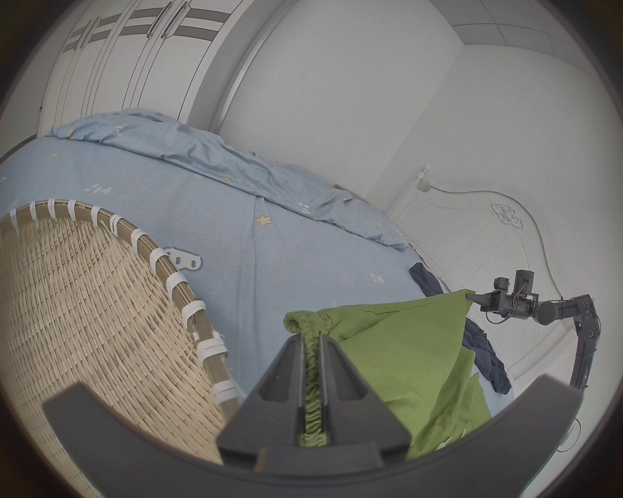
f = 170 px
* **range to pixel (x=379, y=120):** 126 cm
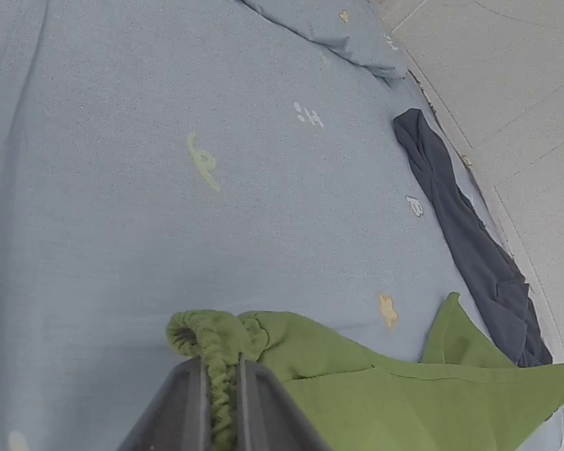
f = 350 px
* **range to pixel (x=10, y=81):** 16 cm
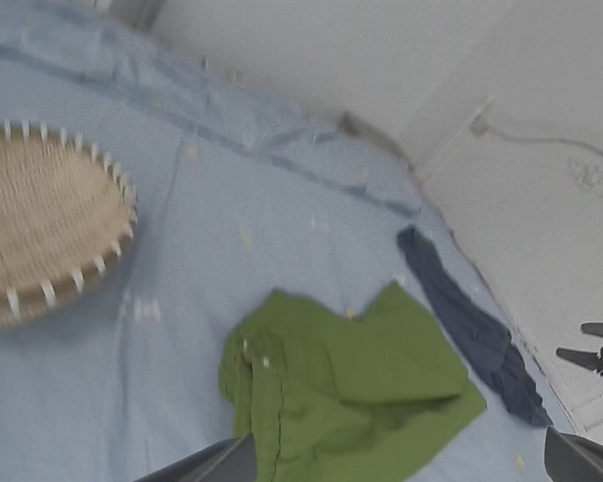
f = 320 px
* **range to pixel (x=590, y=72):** 87 cm
